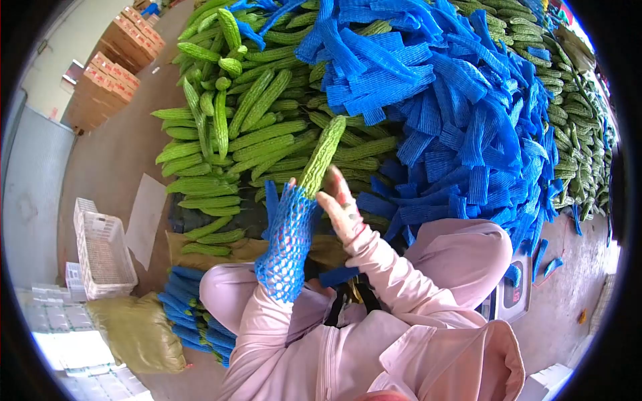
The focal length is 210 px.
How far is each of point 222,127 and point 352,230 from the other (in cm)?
49.2

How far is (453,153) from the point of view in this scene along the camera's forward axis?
428mm

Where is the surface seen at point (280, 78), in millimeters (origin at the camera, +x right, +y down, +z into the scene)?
(-99, -364, 567)

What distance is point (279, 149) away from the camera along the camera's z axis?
2.252 feet

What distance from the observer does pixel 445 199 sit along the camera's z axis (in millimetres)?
460

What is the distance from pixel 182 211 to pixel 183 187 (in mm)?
247

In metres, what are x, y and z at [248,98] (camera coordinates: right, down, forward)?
(-0.209, -0.310, 0.594)

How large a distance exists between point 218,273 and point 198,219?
2.035 ft

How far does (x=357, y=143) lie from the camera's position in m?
0.615

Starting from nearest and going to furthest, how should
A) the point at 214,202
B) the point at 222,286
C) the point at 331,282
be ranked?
the point at 222,286, the point at 331,282, the point at 214,202

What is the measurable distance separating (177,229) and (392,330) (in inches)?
40.45

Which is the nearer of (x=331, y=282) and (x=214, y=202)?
(x=331, y=282)

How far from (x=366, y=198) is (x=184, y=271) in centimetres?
88.6

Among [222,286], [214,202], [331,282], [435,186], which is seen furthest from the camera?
[214,202]

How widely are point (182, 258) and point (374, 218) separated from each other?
0.909m

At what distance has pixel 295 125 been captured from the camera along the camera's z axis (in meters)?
0.648

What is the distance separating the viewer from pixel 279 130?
0.642 metres

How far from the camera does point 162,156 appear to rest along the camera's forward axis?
63.6cm

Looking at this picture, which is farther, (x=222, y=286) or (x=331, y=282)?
(x=331, y=282)

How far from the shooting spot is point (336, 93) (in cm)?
46.7

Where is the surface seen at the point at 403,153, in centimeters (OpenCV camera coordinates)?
(24.0, -10.7, 50.2)

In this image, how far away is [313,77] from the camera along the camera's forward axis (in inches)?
22.74
